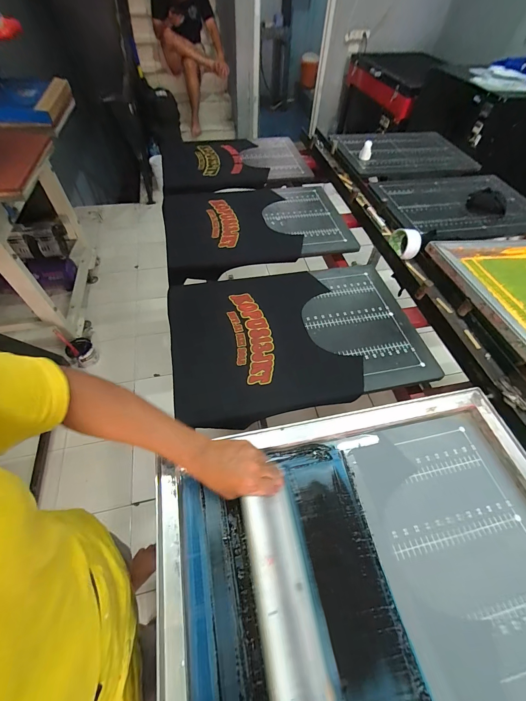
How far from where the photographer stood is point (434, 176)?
115.0 cm

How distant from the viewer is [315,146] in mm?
1208

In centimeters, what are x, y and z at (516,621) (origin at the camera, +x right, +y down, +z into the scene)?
(36.6, 39.1, 41.9)

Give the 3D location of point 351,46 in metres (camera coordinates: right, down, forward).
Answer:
(0.581, -1.994, 1.905)

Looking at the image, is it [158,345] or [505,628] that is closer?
[505,628]

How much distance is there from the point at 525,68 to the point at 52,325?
270.6cm

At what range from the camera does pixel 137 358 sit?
155.3 cm

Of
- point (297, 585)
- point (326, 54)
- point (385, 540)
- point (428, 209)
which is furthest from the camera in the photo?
point (326, 54)

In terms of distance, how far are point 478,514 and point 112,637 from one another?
56.8cm

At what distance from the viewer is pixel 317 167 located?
1.24m

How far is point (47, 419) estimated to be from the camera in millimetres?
333

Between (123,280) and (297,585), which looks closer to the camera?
(297,585)

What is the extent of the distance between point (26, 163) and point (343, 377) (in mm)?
1330

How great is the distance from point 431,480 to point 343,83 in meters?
2.67

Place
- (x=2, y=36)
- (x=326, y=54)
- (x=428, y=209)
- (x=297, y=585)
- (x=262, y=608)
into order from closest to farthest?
(x=262, y=608) → (x=297, y=585) → (x=428, y=209) → (x=2, y=36) → (x=326, y=54)

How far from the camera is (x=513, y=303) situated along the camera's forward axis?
704mm

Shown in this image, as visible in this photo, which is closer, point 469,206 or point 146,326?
point 469,206

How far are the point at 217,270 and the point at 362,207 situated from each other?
0.56m

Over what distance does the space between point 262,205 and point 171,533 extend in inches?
39.38

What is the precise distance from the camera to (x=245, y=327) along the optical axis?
0.71m

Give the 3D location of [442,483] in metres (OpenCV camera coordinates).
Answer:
(0.325, 0.241, 0.527)

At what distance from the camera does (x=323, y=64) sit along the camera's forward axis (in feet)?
6.31

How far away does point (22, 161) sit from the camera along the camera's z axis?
1.05 metres
